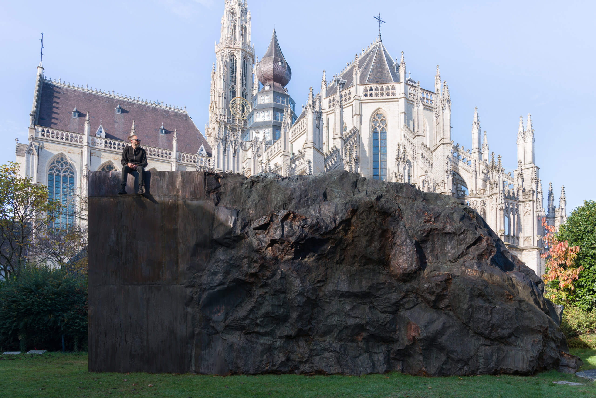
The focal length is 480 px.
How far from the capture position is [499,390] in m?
8.65

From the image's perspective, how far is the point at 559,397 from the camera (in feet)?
27.4

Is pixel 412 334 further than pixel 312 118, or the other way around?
pixel 312 118

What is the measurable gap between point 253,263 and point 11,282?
11626mm

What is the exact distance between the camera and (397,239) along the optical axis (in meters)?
10.2

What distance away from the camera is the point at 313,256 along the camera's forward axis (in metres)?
10.2

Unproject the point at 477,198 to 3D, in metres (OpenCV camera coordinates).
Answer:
(13.42, -0.03, 35.91)

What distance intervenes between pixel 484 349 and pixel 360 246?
3.25 meters

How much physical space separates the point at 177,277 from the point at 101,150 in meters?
45.5

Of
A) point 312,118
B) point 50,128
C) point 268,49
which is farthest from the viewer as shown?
point 268,49

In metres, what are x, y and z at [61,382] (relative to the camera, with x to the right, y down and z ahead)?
(-4.60, 3.57, 9.34)

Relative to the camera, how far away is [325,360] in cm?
994

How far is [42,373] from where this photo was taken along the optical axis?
10773mm

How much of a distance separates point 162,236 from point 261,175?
256 centimetres

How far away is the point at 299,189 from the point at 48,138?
4642cm

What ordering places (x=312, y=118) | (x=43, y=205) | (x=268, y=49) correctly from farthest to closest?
(x=268, y=49) > (x=312, y=118) > (x=43, y=205)

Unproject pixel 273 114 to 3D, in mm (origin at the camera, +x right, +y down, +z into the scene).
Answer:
(-3167, -10868, 62031)

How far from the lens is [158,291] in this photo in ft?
33.7

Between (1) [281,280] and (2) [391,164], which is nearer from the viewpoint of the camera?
(1) [281,280]

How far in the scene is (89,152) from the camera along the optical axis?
50.1 meters

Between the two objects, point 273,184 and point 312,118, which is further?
point 312,118

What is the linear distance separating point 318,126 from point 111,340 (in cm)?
2841

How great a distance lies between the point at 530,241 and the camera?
1388 inches
